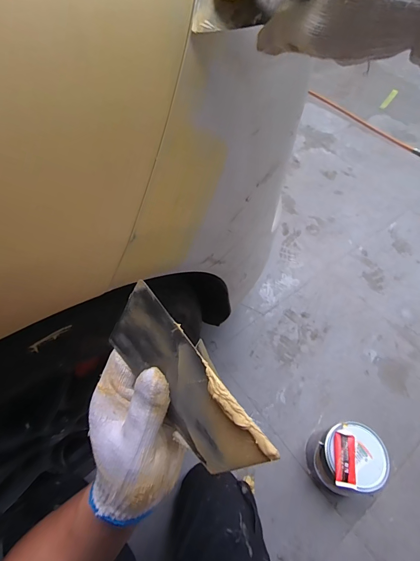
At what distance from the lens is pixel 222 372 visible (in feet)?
3.341

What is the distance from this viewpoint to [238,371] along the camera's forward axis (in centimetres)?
102.4

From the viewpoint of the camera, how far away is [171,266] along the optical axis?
38.4cm

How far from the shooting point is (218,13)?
0.236 meters

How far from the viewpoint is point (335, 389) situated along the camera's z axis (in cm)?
100.8

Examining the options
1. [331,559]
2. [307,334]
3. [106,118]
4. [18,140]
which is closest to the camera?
[18,140]

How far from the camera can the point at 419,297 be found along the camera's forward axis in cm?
132.1

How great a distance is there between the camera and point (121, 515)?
0.263 metres

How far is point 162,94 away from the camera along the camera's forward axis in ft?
0.795

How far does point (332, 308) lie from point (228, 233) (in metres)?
0.847

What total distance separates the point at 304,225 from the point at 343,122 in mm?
836

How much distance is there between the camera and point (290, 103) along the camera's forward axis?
1.334 ft

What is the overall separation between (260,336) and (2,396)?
2.769ft

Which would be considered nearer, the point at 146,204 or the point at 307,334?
the point at 146,204

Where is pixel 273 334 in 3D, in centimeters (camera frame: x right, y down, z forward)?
(21.9, 18.8, 110.8)

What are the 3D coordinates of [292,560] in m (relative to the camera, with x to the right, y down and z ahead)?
(0.202, 0.682, 0.783)

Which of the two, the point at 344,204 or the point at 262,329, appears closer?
the point at 262,329

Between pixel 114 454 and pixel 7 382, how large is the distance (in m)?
0.194

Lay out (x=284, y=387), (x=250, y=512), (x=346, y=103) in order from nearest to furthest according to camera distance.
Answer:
(x=250, y=512), (x=284, y=387), (x=346, y=103)

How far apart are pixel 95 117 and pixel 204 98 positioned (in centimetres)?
9.9

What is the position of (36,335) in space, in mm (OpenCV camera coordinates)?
(-190, 61, 352)

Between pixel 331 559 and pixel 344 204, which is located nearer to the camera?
pixel 331 559
